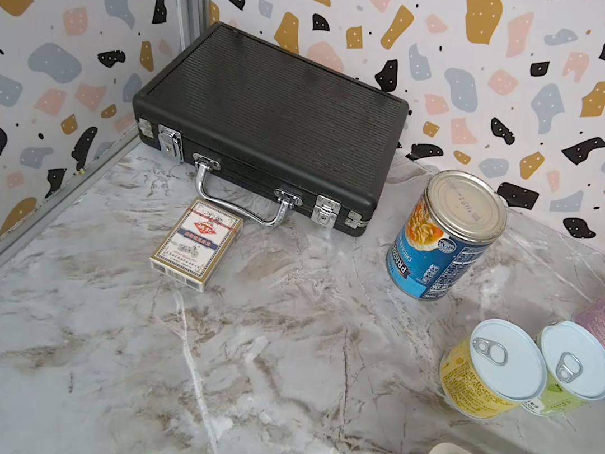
[request] Ignore everything else; how wide is the yellow can @ (x=492, y=370)?
A: 9 centimeters B: 6 centimeters C: 3 centimeters
[reply] A
[request] From this photo, how wide is the navy can @ (x=455, y=223)?
A: 8 centimeters B: 4 centimeters C: 2 centimeters D: 15 centimeters
[reply] A
[request] Judging from the image, how far is the yellow can @ (x=492, y=370) from the navy can @ (x=455, y=223)?
A: 61 centimeters B: 13 centimeters C: 6 centimeters D: 28 centimeters
[reply] B
